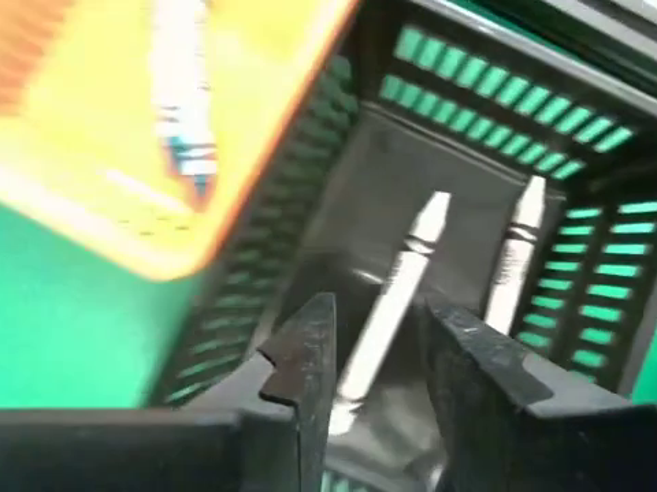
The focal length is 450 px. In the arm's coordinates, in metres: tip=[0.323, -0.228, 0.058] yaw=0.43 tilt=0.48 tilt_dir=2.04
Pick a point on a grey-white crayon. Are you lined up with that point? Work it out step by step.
Grey-white crayon: at (392, 308)
Spot straight below the gripper: (377, 309)
Gap right in the picture: about 0.006 m
Gap up in the picture: about 0.001 m
Picture right, in the arm's axes = (cos(yaw), sin(yaw)) = (cos(0.43), sin(0.43)) = (0.909, 0.417)
Picture up, in the arm's axes = (-sin(yaw), cos(yaw)) = (-0.417, 0.909)
Move = gap right * picture right + gap up * picture up = 0.006 * (0.909, 0.417) + 0.001 * (-0.417, 0.909) = (0.005, 0.003) m
Target = tip + move = (0.323, -0.228) + (0.005, 0.003) = (0.328, -0.225) m
Length of the move = sqrt(0.005^2 + 0.003^2) = 0.006 m
Lined up (within 0.02 m)? 0.006 < 0.02, so yes
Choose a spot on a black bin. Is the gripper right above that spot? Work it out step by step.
Black bin: at (622, 179)
Spot straight below the gripper: (377, 309)
Gap right in the picture: about 0.080 m
Gap up in the picture: about 0.043 m
Picture right, in the arm's axes = (cos(yaw), sin(yaw)) = (cos(0.43), sin(0.43)) = (0.909, 0.417)
Picture up, in the arm's axes = (-sin(yaw), cos(yaw)) = (-0.417, 0.909)
Move = gap right * picture right + gap up * picture up = 0.080 * (0.909, 0.417) + 0.043 * (-0.417, 0.909) = (0.055, 0.072) m
Target = tip + move = (0.323, -0.228) + (0.055, 0.072) = (0.378, -0.156) m
Length of the move = sqrt(0.055^2 + 0.072^2) = 0.091 m
Lined up (within 0.02 m)? 0.091 >= 0.02, so no
